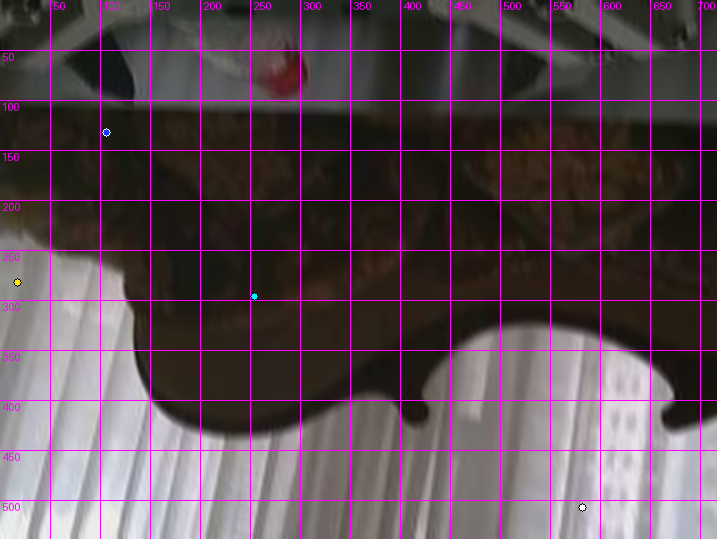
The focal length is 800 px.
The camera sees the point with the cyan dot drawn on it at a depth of 1.7 m.
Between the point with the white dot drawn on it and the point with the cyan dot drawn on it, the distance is 1.1 m.
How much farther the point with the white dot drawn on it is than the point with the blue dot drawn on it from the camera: 0.5 m.
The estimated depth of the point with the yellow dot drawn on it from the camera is 3.1 m.
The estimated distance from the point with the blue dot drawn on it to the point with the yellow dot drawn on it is 1.7 m.
